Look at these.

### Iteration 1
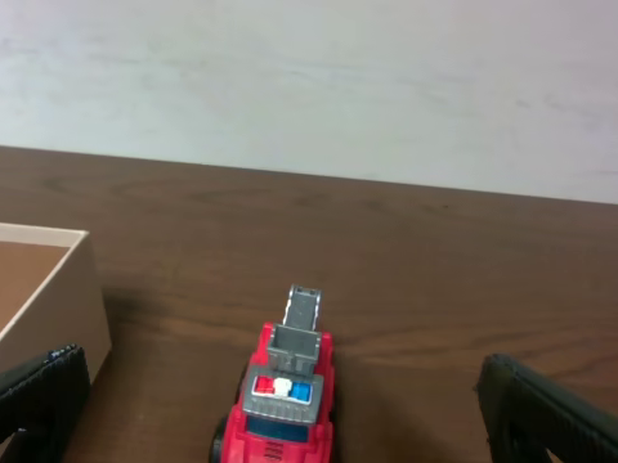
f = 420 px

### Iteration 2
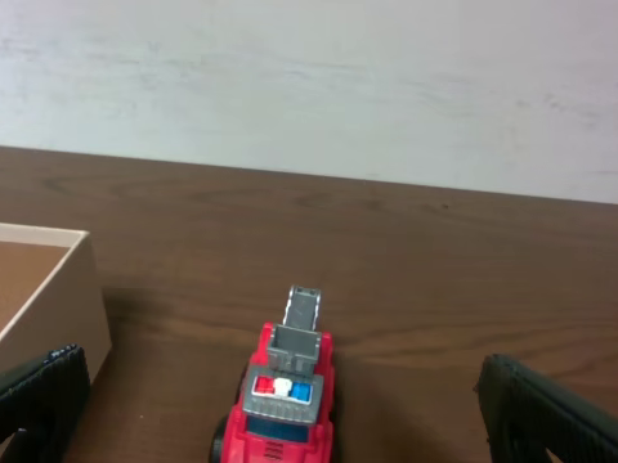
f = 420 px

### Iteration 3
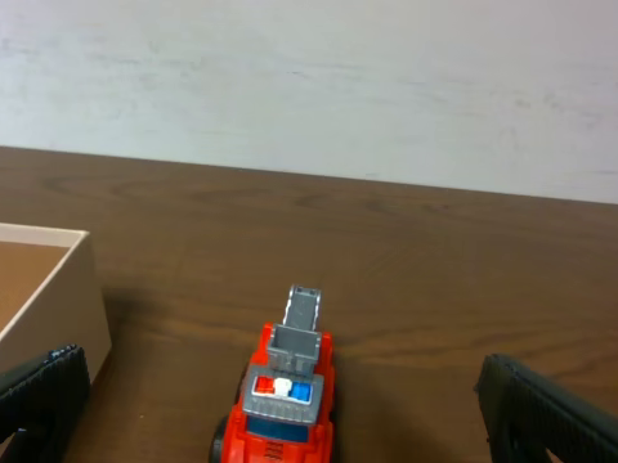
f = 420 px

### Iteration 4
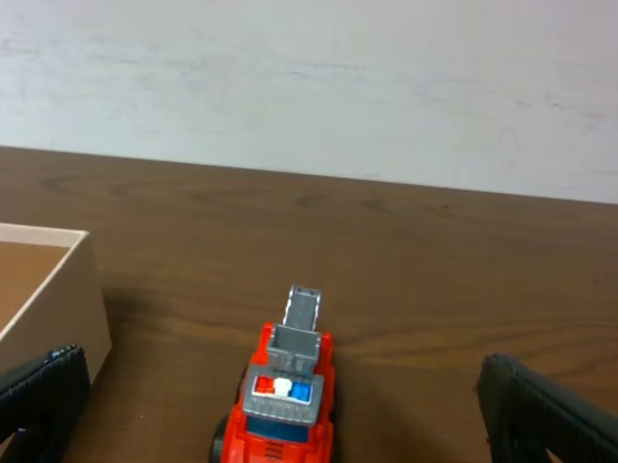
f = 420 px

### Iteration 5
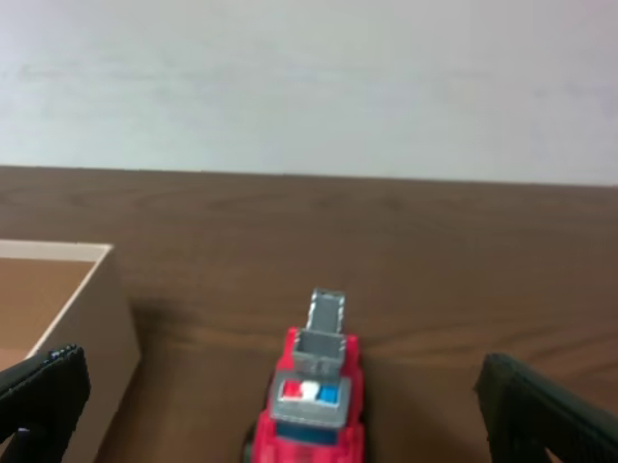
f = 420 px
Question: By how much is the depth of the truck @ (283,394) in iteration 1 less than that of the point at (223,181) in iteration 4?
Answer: 35.7 centimeters

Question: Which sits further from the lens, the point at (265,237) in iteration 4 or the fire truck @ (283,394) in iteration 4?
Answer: The point at (265,237) in iteration 4

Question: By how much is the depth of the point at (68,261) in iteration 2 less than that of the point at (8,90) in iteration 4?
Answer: 30.8 centimeters

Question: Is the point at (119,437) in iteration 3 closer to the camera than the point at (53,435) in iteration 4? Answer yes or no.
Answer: No

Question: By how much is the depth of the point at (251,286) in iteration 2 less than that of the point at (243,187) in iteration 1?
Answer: 17.4 centimeters

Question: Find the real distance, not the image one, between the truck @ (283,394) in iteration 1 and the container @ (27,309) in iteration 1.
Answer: 13.3 centimeters

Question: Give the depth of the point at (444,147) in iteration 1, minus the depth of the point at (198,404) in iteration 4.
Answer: 30.9 centimeters

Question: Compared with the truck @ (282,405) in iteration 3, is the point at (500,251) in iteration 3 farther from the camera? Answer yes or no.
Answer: Yes

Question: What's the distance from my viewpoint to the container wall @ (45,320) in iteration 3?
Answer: 21.1 centimeters

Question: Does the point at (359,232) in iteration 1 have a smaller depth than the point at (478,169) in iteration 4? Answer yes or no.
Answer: Yes

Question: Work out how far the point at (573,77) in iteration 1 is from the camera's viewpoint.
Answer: 53.8 centimeters

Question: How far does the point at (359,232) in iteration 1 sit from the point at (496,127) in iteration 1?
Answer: 24.7 centimeters

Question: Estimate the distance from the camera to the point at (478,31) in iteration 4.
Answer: 50.6 centimeters

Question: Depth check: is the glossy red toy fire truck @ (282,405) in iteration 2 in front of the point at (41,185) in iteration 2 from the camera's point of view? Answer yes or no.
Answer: Yes

